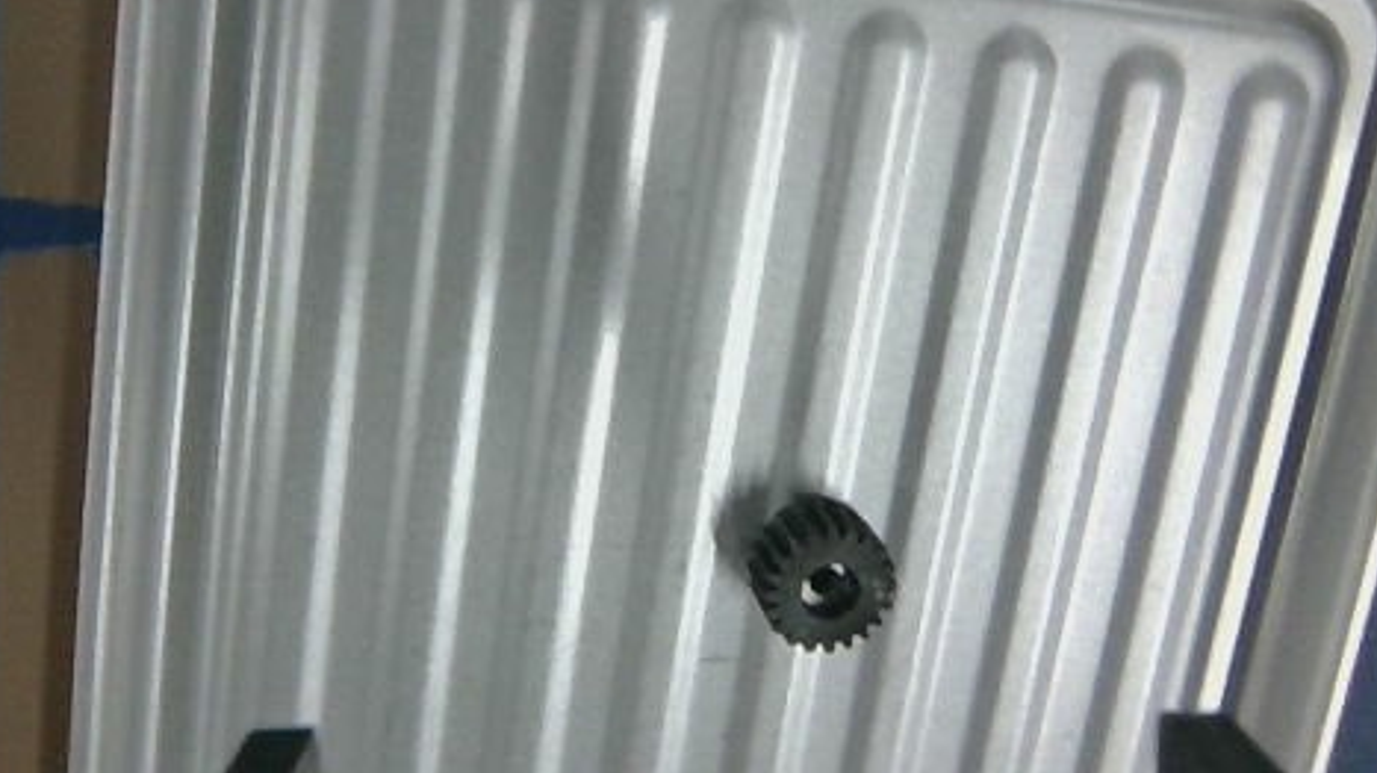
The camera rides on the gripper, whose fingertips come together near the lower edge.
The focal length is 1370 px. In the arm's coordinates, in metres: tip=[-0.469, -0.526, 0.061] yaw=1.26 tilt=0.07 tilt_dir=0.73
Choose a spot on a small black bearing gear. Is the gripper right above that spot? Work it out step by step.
Small black bearing gear: at (821, 573)
Going straight down, the gripper lands at: (680, 560)
Offset right in the picture ≈ 0.022 m
Offset up in the picture ≈ 0.000 m
Picture right, in the arm's axes = (cos(yaw), sin(yaw)) = (cos(1.26), sin(1.26)) = (0.306, 0.952)
Picture up, in the arm's axes = (-sin(yaw), cos(yaw)) = (-0.952, 0.306)
Move = offset right × picture right + offset up × picture up = 0.022 × (0.306, 0.952) + 0.000 × (-0.952, 0.306) = (0.007, 0.021) m
Goal = tip + move = (-0.469, -0.526) + (0.007, 0.021) = (-0.462, -0.505) m
Length of the move = √(0.007² + 0.021²) = 0.022 m
Lined up (within 0.02 m)? 0.022 ≥ 0.02, so no
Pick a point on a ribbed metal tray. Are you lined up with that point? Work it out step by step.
Ribbed metal tray: at (626, 160)
Going straight down, the gripper lands at: (680, 560)
Offset right in the picture ≈ -0.007 m
Offset up in the picture ≈ 0.065 m
Picture right, in the arm's axes = (cos(yaw), sin(yaw)) = (cos(1.26), sin(1.26)) = (0.306, 0.952)
Picture up, in the arm's axes = (-sin(yaw), cos(yaw)) = (-0.952, 0.306)
Move = offset right × picture right + offset up × picture up = -0.007 × (0.306, 0.952) + 0.065 × (-0.952, 0.306) = (-0.064, 0.013) m
Goal = tip + move = (-0.469, -0.526) + (-0.064, 0.013) = (-0.533, -0.513) m
Length of the move = √((-0.064)² + 0.013²) = 0.065 m
Lined up (within 0.02 m)? 0.065 ≥ 0.02, so no
